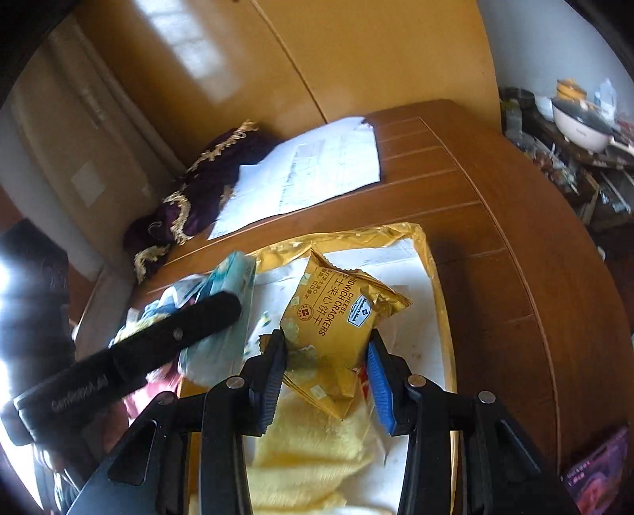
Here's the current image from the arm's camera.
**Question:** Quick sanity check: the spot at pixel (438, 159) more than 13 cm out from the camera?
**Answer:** Yes.

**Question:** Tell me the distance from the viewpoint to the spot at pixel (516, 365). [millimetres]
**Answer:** About 116 mm.

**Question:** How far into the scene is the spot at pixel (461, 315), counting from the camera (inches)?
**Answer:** The depth is 6 in.

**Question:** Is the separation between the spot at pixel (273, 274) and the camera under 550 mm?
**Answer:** Yes.

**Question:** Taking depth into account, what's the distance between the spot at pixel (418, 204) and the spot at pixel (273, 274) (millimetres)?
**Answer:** Roughly 163 mm.

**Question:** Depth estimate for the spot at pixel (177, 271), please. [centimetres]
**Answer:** About 37 cm from the camera.

